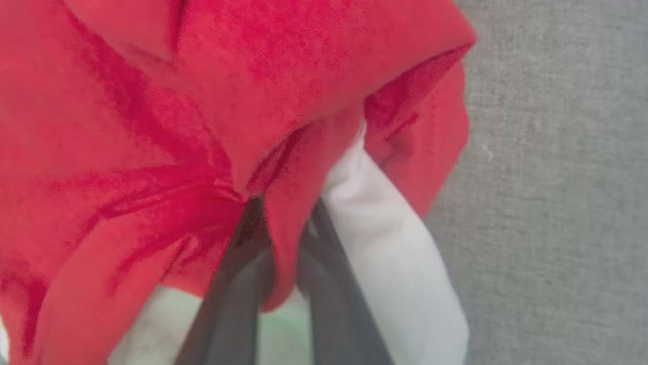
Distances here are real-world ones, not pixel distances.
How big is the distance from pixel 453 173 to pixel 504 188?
0.02 m

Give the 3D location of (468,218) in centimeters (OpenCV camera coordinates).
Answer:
(4.4, 1.1, 11.4)

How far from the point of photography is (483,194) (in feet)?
0.38

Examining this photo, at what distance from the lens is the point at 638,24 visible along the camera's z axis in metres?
0.12

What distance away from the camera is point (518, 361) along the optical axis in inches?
4.31

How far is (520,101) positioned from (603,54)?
0.03m

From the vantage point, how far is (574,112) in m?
0.12

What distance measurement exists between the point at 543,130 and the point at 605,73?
28 mm

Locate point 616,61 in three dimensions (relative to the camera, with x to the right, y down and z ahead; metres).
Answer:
(0.094, -0.039, 0.116)

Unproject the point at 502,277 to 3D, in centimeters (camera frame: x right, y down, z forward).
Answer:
(5.4, 2.9, 11.2)

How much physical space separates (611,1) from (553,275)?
9.3 cm

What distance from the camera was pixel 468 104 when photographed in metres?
0.12

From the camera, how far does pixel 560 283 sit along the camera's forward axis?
0.11 metres

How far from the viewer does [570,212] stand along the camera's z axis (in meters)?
0.11

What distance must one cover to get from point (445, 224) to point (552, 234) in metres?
0.03

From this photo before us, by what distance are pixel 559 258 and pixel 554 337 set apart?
23 millimetres

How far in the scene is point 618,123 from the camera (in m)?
0.11

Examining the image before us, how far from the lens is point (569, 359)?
0.356 feet
